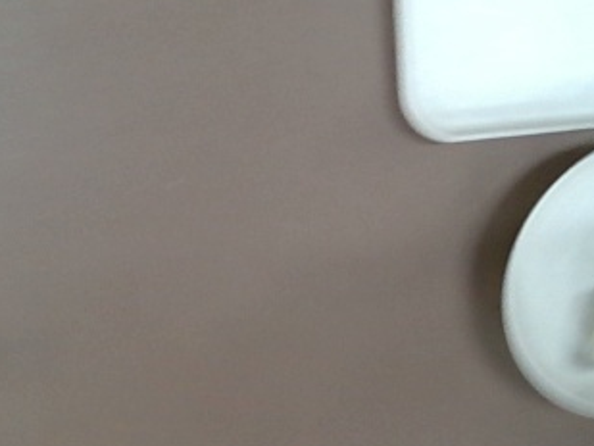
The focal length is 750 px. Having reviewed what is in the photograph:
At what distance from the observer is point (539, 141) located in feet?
1.679

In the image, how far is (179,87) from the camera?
1.561 ft

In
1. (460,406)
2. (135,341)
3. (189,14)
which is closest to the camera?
(189,14)

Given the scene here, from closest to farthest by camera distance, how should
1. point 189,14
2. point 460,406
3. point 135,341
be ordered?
point 189,14 < point 135,341 < point 460,406

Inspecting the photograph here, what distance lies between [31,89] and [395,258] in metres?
0.261

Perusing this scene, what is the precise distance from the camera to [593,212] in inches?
20.61

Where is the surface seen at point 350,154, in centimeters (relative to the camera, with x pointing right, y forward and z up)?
(3.5, 49.7, 4.4)

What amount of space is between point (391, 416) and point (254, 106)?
24.1 cm

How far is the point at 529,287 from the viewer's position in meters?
0.527

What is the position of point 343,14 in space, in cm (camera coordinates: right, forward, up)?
(2.9, 48.0, 13.1)

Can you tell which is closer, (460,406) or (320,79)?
(320,79)

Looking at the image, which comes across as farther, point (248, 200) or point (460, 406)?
point (460, 406)

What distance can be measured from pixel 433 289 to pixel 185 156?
0.634ft

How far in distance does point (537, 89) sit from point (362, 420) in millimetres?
258

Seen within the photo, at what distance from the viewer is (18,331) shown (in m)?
0.491

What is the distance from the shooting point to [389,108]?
1.623ft

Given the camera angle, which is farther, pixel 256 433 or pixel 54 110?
pixel 256 433

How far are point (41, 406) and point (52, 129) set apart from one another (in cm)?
19.0

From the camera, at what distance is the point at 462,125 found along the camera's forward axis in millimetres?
500

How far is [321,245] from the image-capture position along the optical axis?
0.506 meters

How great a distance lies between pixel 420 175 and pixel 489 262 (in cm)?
8.0

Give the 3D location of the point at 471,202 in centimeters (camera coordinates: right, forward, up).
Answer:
(11.9, 51.3, 1.3)

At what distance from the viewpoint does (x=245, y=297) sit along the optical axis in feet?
1.661
